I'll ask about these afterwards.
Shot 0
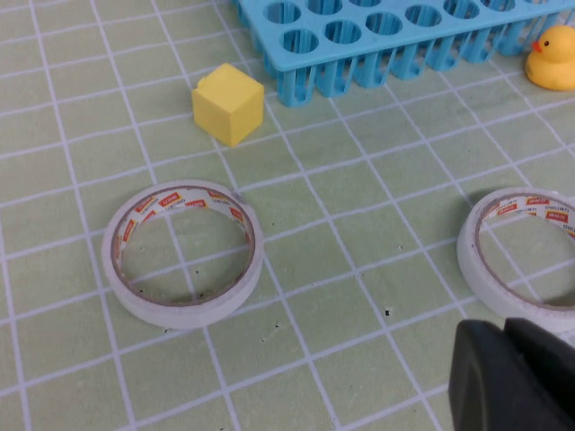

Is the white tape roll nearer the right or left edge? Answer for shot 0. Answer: left
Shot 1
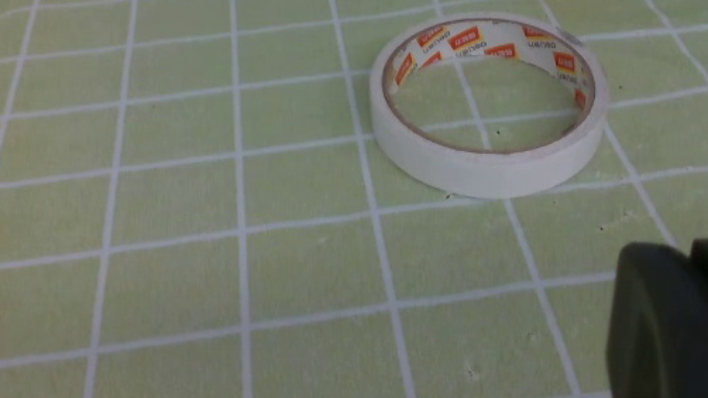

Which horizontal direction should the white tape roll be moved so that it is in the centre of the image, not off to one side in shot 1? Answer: left
